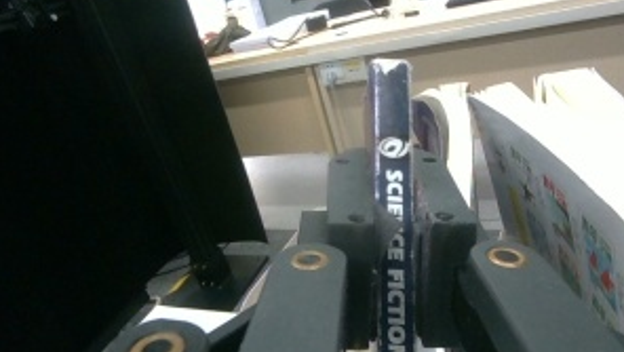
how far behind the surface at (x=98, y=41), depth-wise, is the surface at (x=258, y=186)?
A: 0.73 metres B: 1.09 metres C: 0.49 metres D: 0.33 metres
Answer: B: 1.09 metres
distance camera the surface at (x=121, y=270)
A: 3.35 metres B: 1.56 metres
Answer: B: 1.56 metres
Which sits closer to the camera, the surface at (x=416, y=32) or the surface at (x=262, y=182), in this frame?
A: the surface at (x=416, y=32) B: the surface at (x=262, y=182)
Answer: A: the surface at (x=416, y=32)
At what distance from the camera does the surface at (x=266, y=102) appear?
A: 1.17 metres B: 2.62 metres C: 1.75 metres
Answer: C: 1.75 metres
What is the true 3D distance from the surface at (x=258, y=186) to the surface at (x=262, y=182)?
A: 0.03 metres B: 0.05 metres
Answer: A: 0.03 metres
